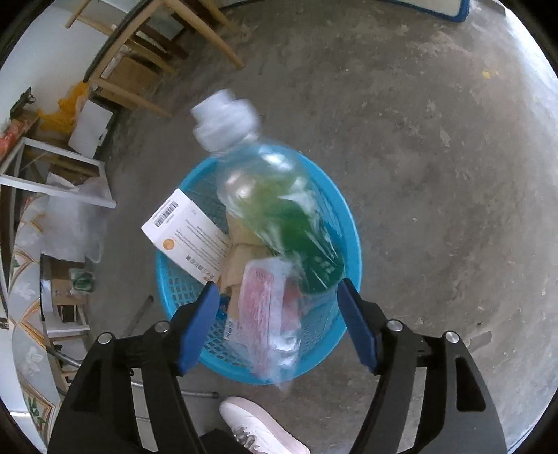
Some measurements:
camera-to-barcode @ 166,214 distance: 221 mm
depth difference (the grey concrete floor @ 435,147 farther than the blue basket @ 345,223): 139 mm
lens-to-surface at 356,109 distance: 368 mm
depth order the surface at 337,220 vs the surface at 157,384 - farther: The surface at 337,220
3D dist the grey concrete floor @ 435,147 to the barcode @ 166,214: 443 mm
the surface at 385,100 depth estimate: 340 mm
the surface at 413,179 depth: 309 mm
